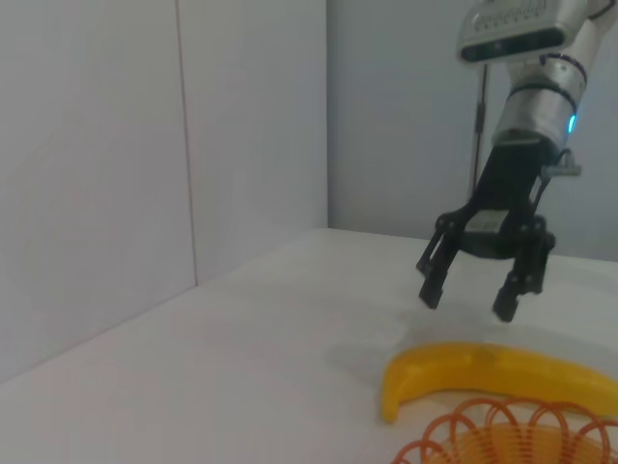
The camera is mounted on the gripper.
At what distance from the camera does the surface at (289, 253) appear in cm? A rough figure will do.
About 86 cm
Where along the depth axis is the surface at (90, 385), counting from the camera in cm? A rough figure will do.
About 50 cm
If you measured from the camera, how much farther would the surface at (235, 382) be than the surface at (75, 441) in cm? A rough figure will do.
About 8 cm
Quick check: how far is the surface at (235, 382) from the surface at (529, 313) in cm? A rough figure will do.
About 33 cm
Find the depth of the surface at (529, 313). Answer in cm. A rough figure will do.
About 63 cm
